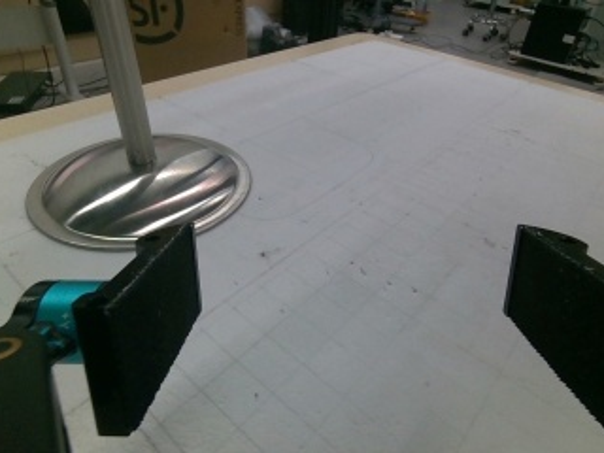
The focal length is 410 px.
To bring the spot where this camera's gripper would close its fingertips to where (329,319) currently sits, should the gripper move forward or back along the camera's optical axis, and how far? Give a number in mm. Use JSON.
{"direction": "forward", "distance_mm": 98}

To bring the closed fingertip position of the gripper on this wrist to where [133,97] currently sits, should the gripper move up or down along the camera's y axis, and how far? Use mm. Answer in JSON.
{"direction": "up", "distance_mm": 88}

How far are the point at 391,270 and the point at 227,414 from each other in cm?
12.4

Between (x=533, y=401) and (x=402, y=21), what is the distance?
298.6 centimetres

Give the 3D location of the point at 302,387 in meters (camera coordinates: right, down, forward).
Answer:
(0.001, 0.071, 0.179)

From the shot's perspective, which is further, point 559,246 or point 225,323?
point 225,323

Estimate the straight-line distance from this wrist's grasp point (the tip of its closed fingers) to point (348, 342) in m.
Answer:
0.100

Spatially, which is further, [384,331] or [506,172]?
[506,172]

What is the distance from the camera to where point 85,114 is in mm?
389

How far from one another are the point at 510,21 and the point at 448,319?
300.2 centimetres

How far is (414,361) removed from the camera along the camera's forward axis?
7.63 inches

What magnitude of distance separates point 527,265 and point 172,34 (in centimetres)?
159.0

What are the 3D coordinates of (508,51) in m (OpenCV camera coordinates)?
(1.163, -0.981, 2.255)

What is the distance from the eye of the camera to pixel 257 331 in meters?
0.203

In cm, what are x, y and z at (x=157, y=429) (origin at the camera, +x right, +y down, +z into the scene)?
(-5.6, 8.0, 16.1)

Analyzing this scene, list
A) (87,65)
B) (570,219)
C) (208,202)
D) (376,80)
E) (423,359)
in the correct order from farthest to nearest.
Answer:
(87,65), (376,80), (570,219), (208,202), (423,359)

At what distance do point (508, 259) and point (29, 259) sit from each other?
28.7cm

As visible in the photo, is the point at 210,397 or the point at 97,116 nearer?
the point at 210,397

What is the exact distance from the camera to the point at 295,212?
0.938 feet

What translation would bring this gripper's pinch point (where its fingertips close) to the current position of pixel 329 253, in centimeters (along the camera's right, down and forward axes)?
(0.4, 0.9, 13.9)

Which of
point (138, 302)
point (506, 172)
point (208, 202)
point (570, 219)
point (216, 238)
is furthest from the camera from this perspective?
point (506, 172)

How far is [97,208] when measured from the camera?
26.2 centimetres

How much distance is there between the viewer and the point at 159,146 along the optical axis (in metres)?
0.327

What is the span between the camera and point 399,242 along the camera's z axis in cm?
26.6

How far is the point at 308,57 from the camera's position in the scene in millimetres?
600

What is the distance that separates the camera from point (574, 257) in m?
0.083

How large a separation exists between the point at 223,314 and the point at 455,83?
481mm
